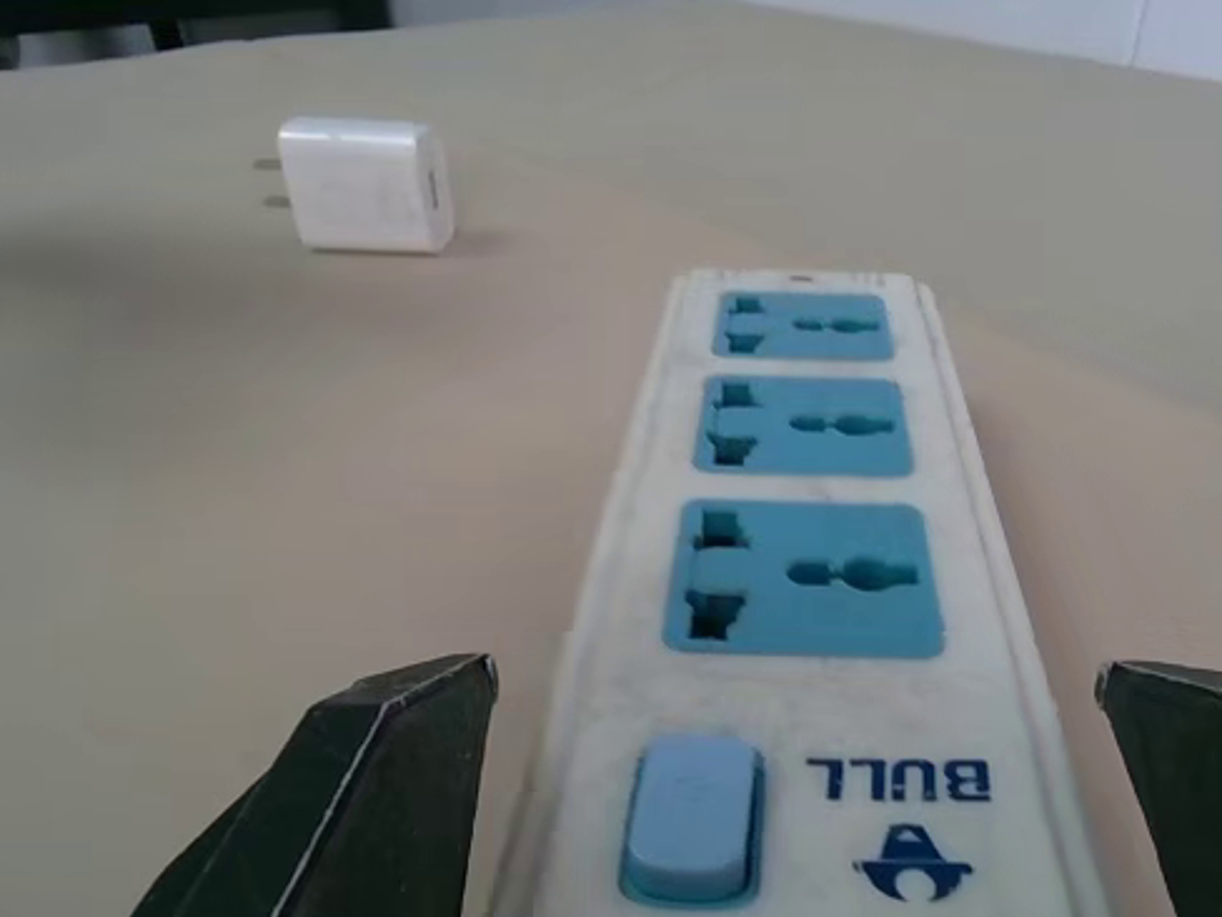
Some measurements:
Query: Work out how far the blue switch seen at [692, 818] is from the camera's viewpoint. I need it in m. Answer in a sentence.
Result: Along the camera's viewing axis, the blue switch seen at [692, 818] is 0.085 m out.
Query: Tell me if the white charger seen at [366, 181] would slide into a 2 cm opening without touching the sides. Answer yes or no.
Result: no
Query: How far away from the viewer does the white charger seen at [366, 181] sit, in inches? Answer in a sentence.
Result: In camera coordinates, the white charger seen at [366, 181] has a depth of 11.6 in.
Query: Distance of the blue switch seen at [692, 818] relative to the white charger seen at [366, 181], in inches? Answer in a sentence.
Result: Measured point to point, the white charger seen at [366, 181] and the blue switch seen at [692, 818] are 10.8 in apart.
